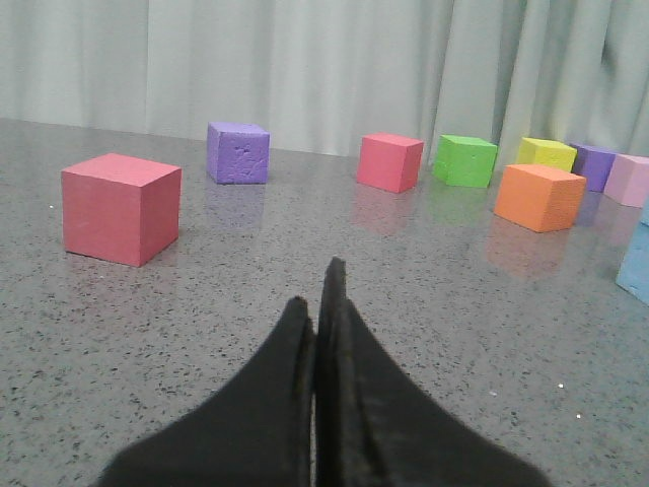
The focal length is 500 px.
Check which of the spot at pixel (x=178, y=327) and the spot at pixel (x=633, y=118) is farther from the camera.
spot at pixel (x=633, y=118)

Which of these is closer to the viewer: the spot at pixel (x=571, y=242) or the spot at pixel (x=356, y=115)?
spot at pixel (x=571, y=242)

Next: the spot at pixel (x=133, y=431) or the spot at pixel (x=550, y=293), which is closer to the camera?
spot at pixel (x=133, y=431)

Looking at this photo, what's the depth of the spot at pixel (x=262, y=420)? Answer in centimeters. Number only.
6.7

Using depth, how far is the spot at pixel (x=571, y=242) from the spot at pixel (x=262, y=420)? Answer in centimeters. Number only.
52.7

